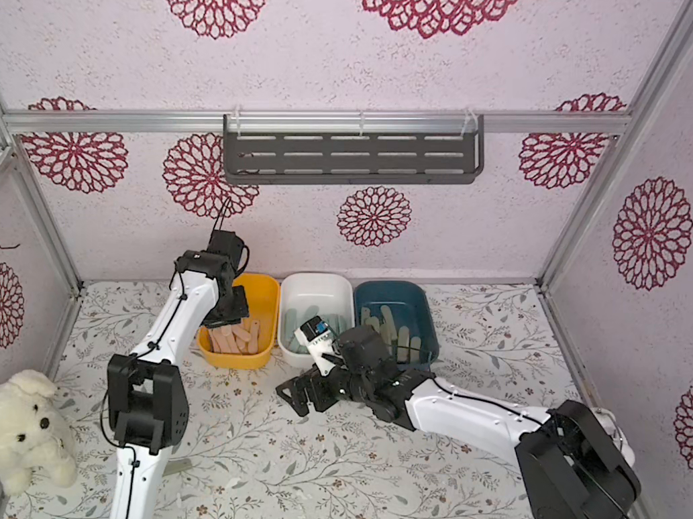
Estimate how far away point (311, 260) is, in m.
1.25
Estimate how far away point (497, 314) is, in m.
1.18
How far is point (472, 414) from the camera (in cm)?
57.7
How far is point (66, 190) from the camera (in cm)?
107.3
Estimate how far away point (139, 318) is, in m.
1.17
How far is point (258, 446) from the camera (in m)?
0.96
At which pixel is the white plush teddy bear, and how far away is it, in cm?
(22, 430), 78.5 cm
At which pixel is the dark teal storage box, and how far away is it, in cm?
(410, 302), 116.3 cm
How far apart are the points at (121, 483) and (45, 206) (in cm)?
70.5
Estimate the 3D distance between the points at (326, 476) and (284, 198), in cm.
59.7
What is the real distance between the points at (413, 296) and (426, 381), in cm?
51.1
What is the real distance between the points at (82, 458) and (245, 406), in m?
0.32
